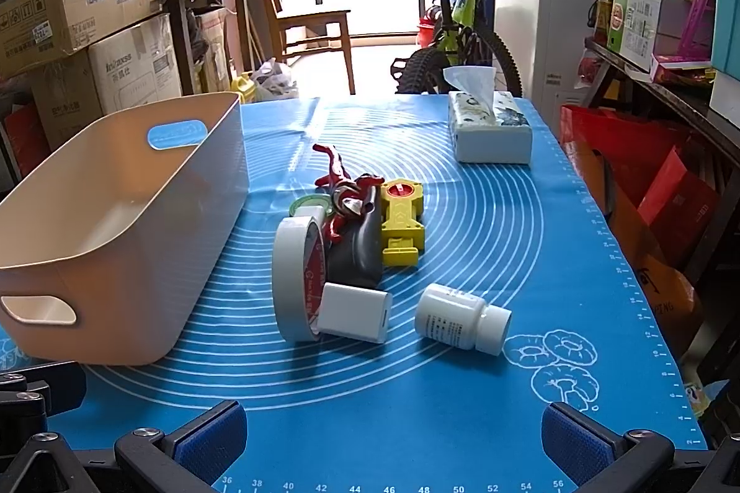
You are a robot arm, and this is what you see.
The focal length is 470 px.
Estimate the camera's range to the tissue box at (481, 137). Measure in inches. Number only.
19.7
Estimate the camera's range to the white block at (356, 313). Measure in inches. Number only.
12.2
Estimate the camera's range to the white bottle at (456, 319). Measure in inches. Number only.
11.8
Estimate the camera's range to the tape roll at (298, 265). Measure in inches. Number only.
11.0
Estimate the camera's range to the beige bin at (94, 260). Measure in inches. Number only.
9.0
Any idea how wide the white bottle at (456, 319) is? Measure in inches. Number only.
1.4
